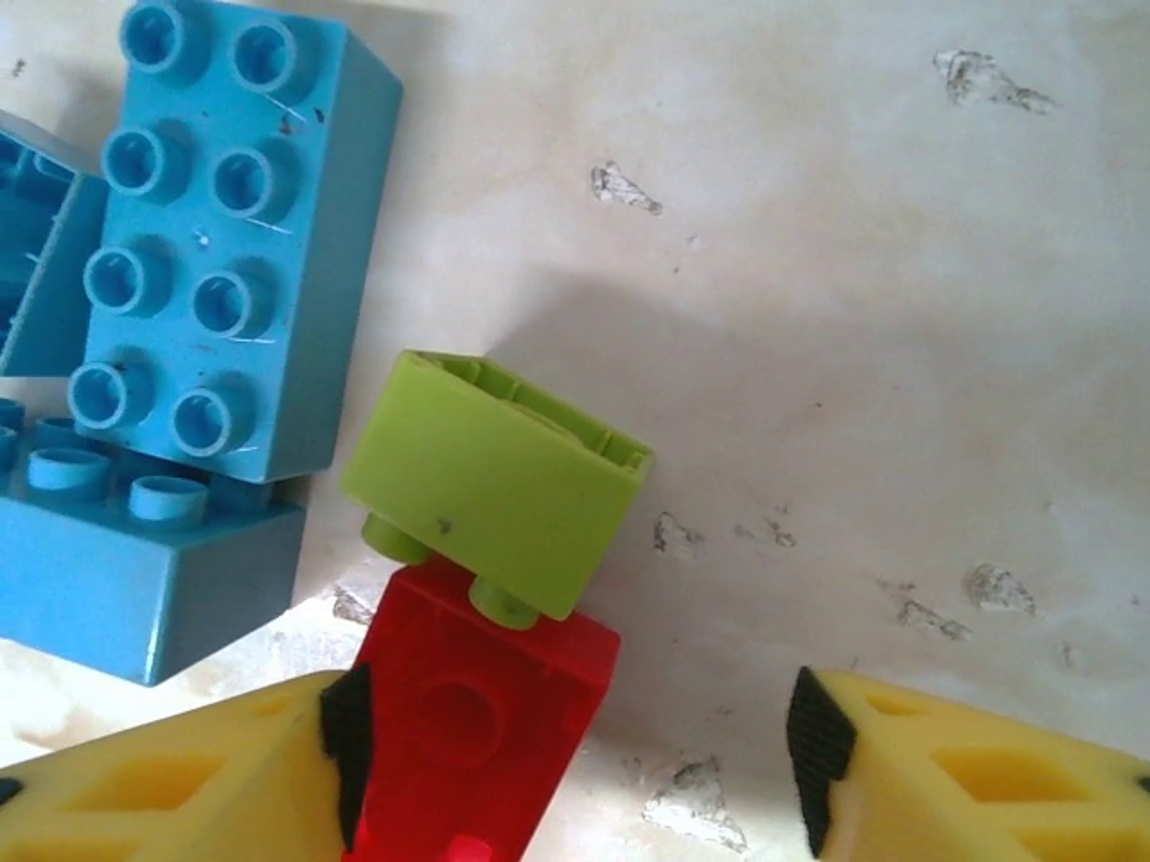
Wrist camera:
In the real world, how wide is the lime green brick at pixel <493, 482>? In millimetres, please. Digits only. Answer: 31
Kindly provide the distance between the red brick at pixel <478, 719> and the lime green brick at pixel <493, 482>. In millimetres, please. Digits only. Answer: 33
What distance separates the lime green brick at pixel <493, 482> from the camera? In millimetres, please. Digits only. Answer: 81
